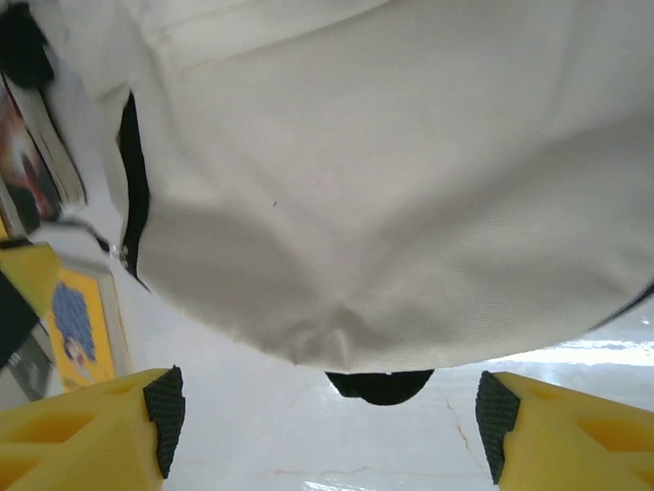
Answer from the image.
whether the spot at column 318, row 343 is farther from the viewer than the spot at column 264, row 377
(1) Yes
(2) No
Answer: (2) No
Along the viewing direction, how far away is the spot at column 162, row 57?
(1) 17.9 inches
(2) 2.8 inches
(3) 5.2 inches
(4) 9.7 inches
Answer: (4) 9.7 inches
So how far away from us is the spot at column 625, row 352 in this picture?
(1) 6.6 inches
(2) 3.9 inches
Answer: (1) 6.6 inches
